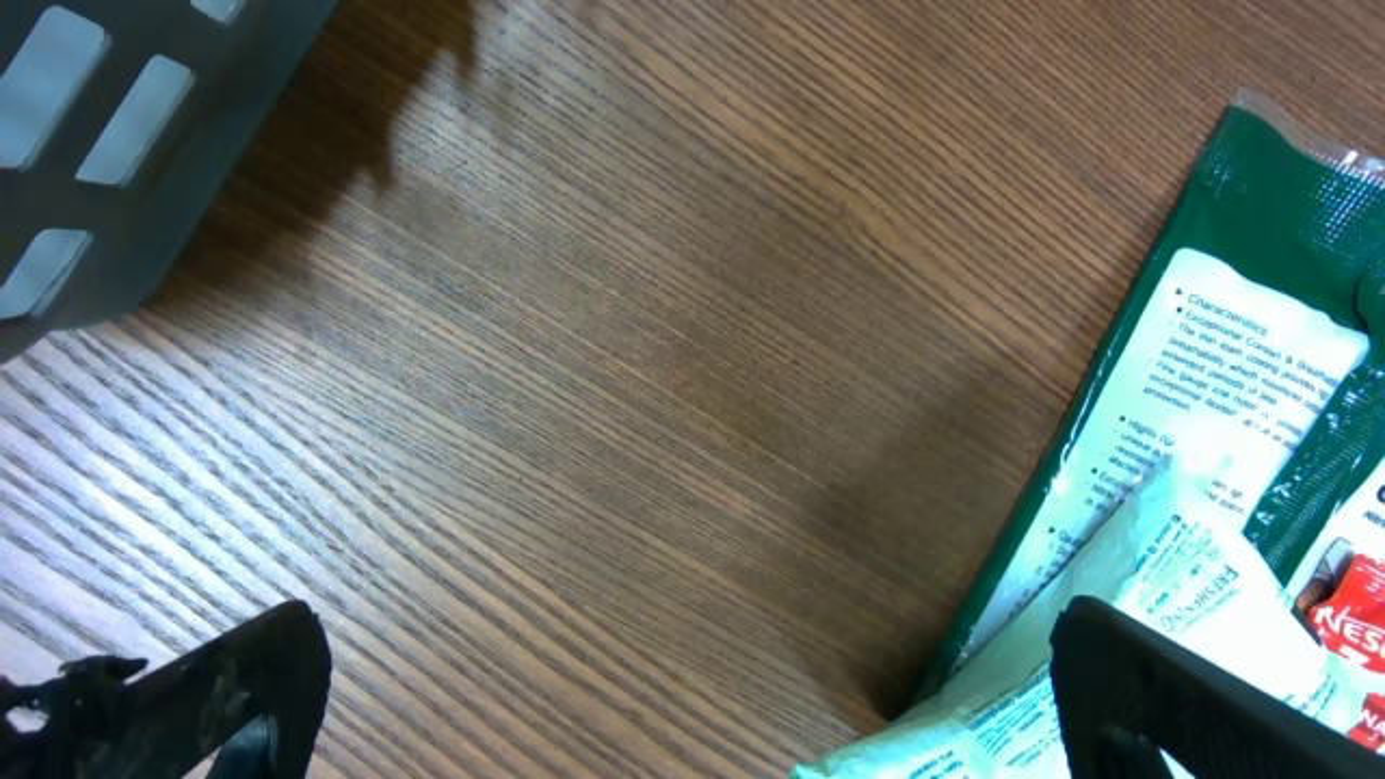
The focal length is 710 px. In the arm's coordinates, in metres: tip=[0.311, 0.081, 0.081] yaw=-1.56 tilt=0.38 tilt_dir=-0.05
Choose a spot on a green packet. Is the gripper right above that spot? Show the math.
Green packet: at (1238, 347)
Where the gripper would land: (683, 491)
Error right in the image ≈ 0.139 m
Error up in the image ≈ 0.038 m
Image right, in the arm's axes = (cos(yaw), sin(yaw)) = (cos(-1.56), sin(-1.56)) = (0.011, -1.000)
Image up, in the arm's axes = (-sin(yaw), cos(yaw)) = (1.000, 0.011)
Move = error right × image right + error up × image up = 0.139 × (0.011, -1.000) + 0.038 × (1.000, 0.011) = (0.040, -0.139) m
Goal = tip + move = (0.311, 0.081) + (0.040, -0.139) = (0.351, -0.058) m
Length of the move = √(0.040² + (-0.139)²) = 0.145 m
Lined up (within 0.02 m)? 0.145 ≥ 0.02, so no
